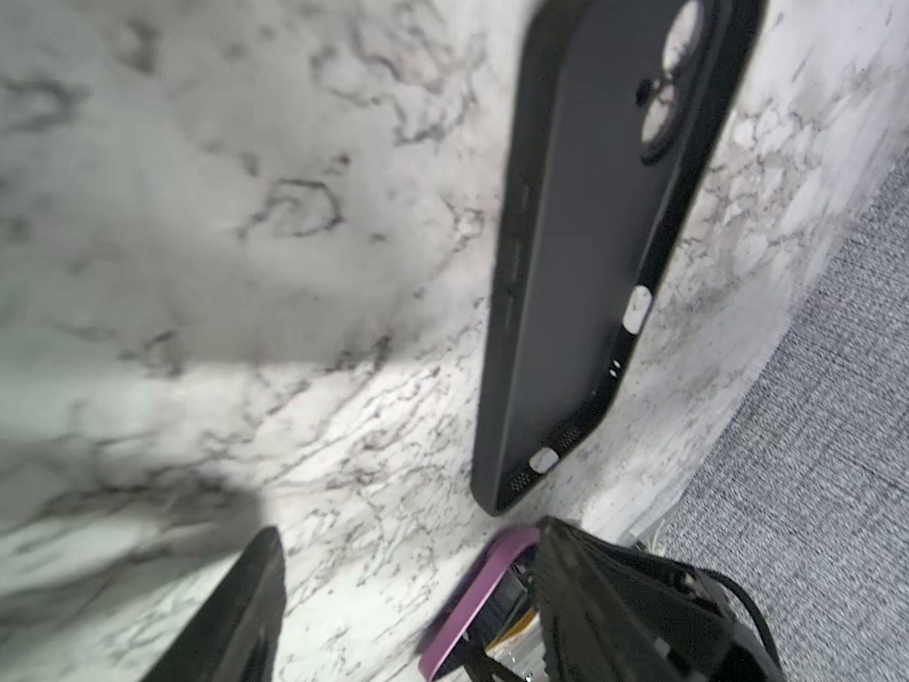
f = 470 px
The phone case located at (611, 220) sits 13.2 centimetres from the camera.
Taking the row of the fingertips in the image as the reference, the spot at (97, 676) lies below it.
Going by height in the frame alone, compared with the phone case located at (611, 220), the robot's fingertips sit lower.
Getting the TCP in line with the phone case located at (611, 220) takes 5.9 centimetres to the right and 4.4 centimetres up.
